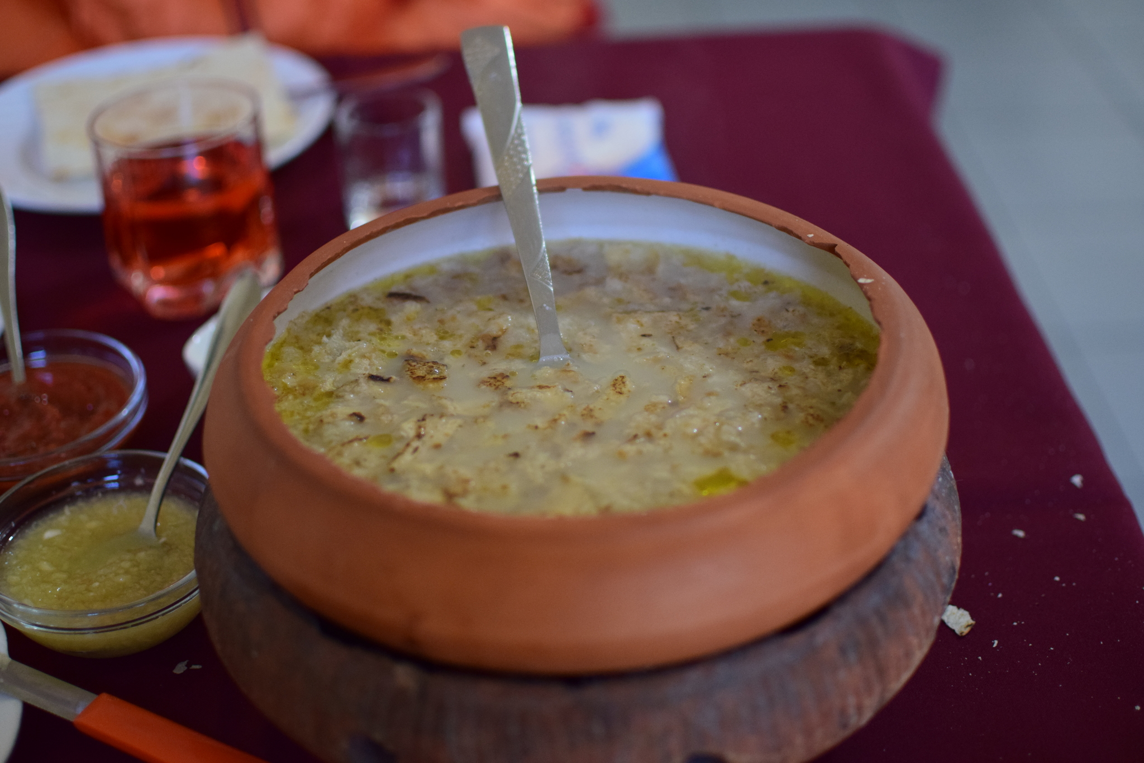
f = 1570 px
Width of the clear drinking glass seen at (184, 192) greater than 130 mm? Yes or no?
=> no
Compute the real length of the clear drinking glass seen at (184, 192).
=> about 107 mm
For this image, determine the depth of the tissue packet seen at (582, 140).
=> about 814 mm
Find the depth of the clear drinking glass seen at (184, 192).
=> about 712 mm
